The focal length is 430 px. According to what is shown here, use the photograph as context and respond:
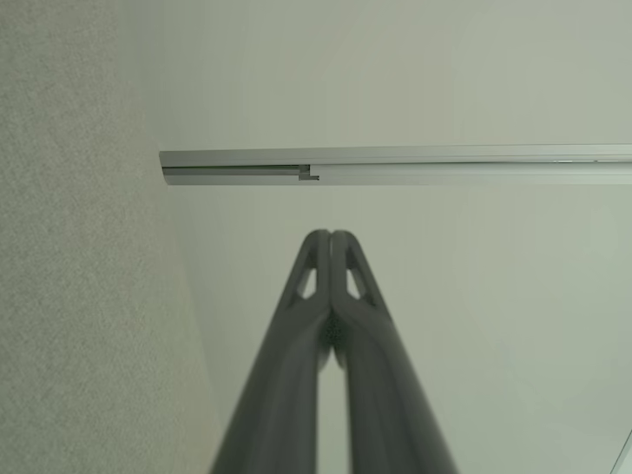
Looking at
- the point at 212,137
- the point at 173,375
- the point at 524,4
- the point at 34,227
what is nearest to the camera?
the point at 34,227

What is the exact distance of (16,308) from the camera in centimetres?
21.8

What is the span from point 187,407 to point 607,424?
101.1 cm

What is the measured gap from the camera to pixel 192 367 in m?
0.490

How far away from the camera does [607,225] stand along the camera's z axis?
74.1 cm

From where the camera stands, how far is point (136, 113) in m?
0.373

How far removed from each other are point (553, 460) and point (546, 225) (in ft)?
2.245

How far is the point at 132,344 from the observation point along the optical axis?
1.119 ft

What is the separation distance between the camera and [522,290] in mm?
820

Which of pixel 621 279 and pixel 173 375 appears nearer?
pixel 173 375

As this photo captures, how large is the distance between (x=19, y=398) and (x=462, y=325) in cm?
80.1

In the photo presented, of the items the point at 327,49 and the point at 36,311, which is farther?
the point at 327,49

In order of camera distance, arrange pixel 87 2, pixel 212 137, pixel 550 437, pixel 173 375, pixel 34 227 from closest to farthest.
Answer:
pixel 34 227
pixel 87 2
pixel 173 375
pixel 212 137
pixel 550 437

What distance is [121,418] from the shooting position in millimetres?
321

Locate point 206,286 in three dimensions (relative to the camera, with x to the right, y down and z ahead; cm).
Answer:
(-21.8, 9.7, 87.3)

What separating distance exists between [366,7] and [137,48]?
355 mm

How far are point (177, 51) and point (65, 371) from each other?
1.770 ft

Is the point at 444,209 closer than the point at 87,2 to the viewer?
No

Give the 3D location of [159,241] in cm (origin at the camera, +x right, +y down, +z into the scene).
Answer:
(-14.7, 0.4, 41.1)

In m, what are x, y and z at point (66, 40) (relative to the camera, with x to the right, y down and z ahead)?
(-0.156, -0.124, 0.264)

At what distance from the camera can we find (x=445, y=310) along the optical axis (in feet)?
2.810

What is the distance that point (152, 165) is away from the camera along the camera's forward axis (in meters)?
0.403

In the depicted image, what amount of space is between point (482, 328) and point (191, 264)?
0.604 m
